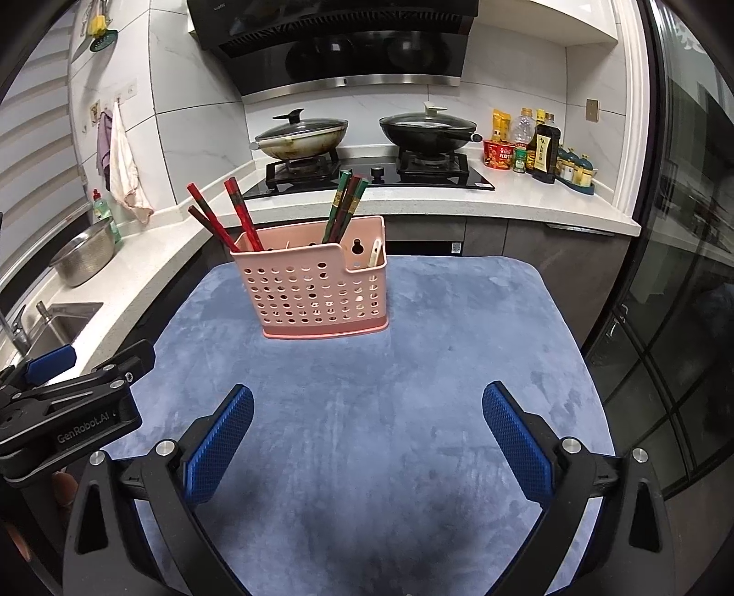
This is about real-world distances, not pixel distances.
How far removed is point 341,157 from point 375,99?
11.58 inches

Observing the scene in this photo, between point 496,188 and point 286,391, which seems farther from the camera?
point 496,188

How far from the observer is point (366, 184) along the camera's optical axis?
256mm

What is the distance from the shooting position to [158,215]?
2.200 feet

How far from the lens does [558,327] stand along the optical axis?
375mm

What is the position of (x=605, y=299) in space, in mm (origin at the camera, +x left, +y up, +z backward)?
(-886, 33, -793)

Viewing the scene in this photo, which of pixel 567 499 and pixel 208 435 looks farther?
pixel 208 435

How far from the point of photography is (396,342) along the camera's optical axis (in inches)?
14.97

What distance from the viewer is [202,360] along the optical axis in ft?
1.218

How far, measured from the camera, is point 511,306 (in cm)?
41.8

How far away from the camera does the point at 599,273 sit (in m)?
0.726

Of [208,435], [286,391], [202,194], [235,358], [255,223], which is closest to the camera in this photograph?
[208,435]

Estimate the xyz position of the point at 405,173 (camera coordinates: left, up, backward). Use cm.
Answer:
(-11.3, 41.5, -80.2)

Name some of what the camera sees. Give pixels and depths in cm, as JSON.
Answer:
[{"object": "blue-covered table", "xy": [413, 412], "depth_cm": 30.0}, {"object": "pink holder", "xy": [317, 291], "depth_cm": 34.2}]

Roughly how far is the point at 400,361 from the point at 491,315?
0.537 feet

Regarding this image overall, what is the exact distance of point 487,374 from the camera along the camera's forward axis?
1.076 ft

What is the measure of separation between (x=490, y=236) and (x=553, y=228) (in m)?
0.201

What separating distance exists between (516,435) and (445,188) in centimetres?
74.3
